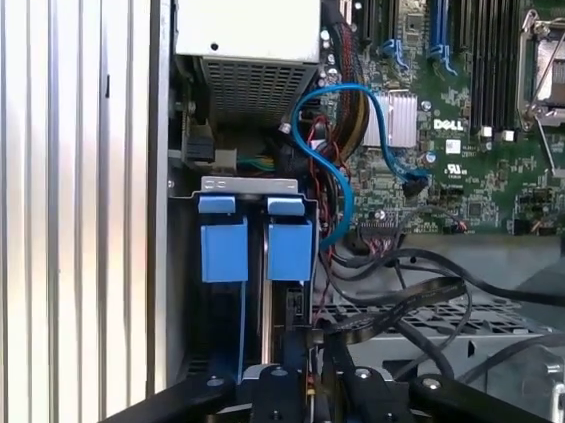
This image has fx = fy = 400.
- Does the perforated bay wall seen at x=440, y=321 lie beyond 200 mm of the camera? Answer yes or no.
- Yes.
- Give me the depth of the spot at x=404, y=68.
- 328 mm.
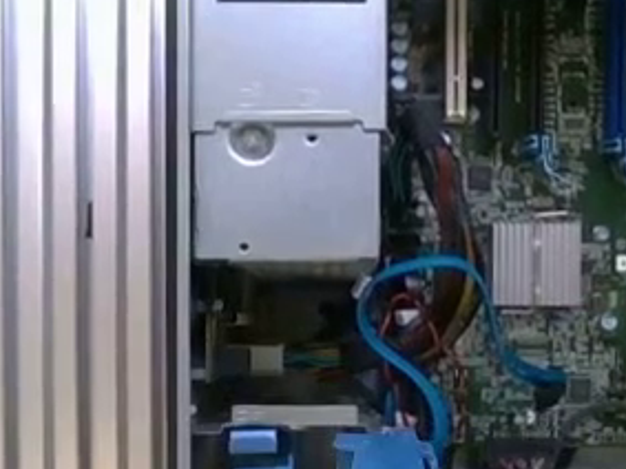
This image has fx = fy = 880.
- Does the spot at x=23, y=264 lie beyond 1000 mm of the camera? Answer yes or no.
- No.
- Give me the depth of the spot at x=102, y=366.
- 451 mm.
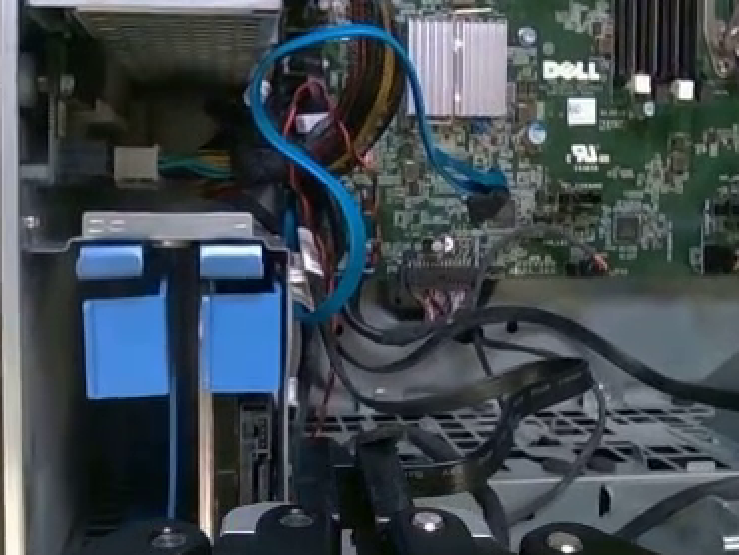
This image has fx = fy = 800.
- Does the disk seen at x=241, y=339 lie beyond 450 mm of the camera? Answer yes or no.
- No.
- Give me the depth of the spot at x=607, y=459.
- 310 mm.
